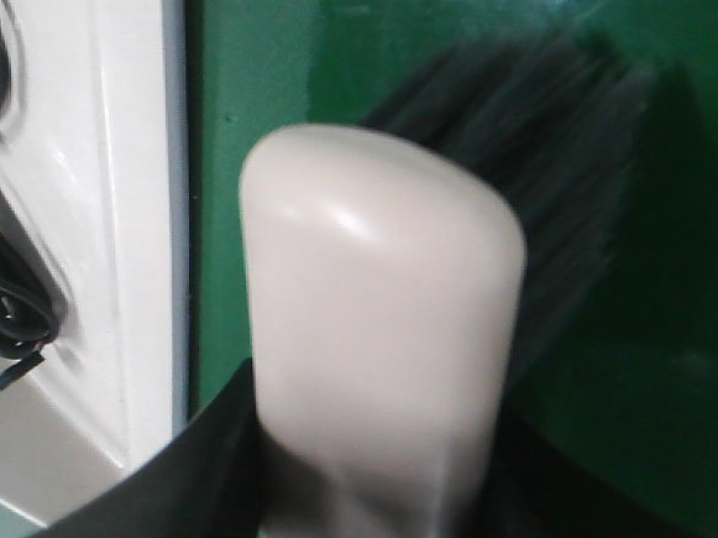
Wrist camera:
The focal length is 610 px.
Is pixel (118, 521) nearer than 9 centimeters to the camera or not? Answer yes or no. yes
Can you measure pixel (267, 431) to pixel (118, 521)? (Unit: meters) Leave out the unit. 0.034
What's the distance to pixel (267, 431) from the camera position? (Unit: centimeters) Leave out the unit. 9.8
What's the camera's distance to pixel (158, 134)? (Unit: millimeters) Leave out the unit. 161
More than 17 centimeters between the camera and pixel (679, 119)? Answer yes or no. no
